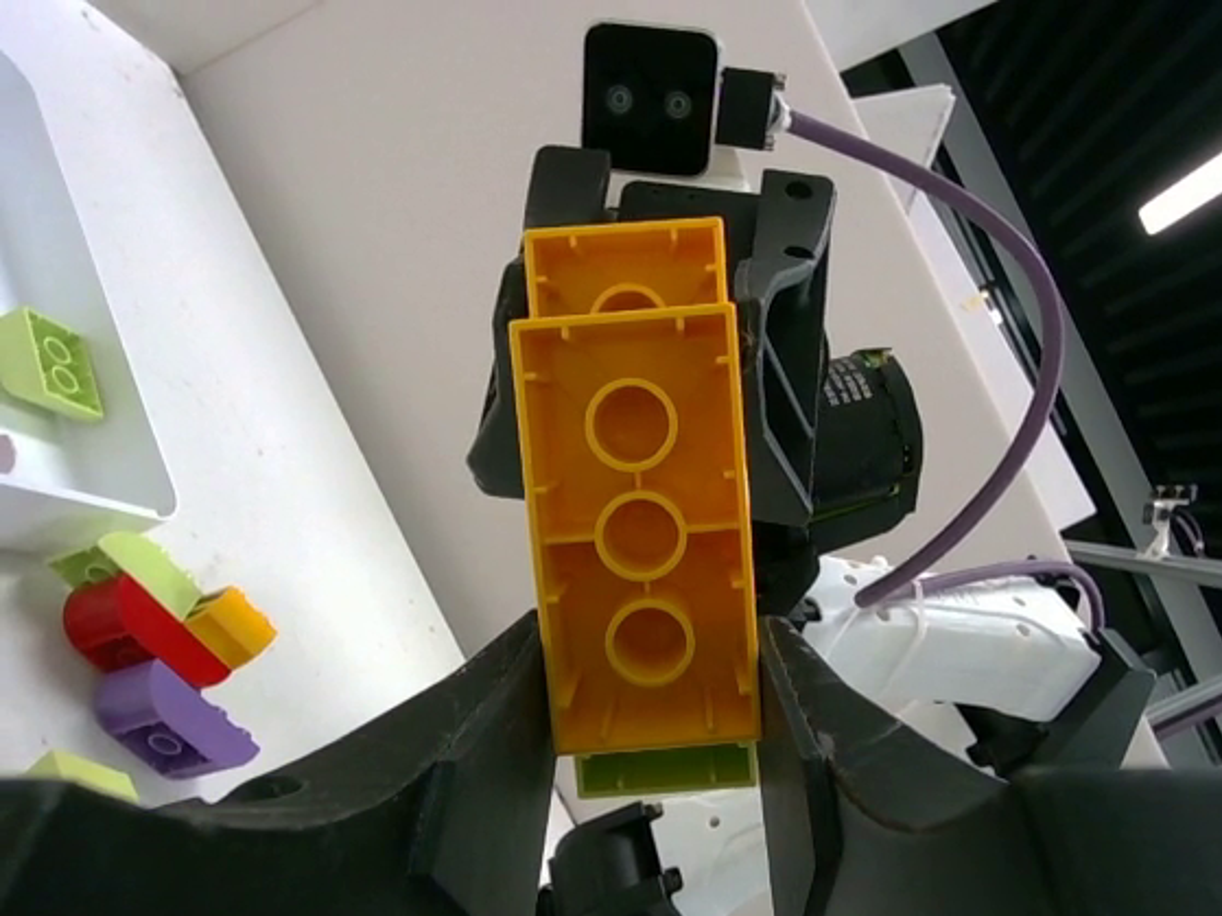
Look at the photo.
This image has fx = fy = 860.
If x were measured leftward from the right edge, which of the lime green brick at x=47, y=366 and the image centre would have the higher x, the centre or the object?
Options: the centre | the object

the object

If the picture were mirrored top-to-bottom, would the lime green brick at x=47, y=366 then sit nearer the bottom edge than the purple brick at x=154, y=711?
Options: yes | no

yes

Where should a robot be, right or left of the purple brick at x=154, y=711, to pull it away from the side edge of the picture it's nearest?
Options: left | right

right

